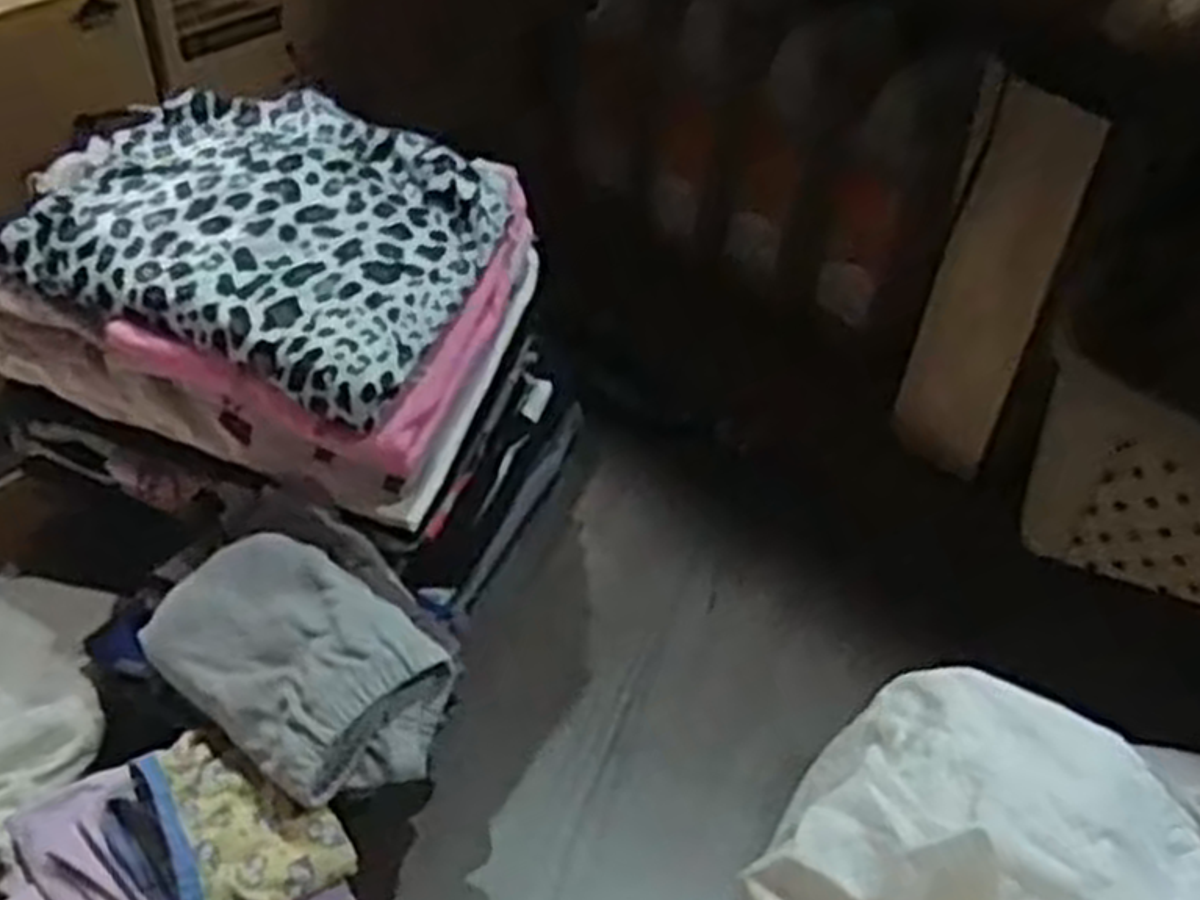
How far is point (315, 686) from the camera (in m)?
0.663
